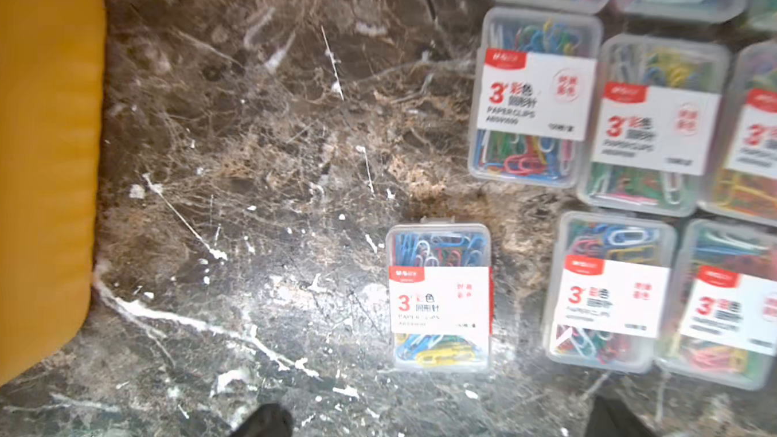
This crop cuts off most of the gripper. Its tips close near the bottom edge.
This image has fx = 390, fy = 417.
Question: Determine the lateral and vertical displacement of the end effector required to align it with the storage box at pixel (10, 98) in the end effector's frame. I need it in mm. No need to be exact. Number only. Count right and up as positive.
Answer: -175, 53

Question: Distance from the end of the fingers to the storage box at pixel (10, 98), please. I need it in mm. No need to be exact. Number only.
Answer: 205

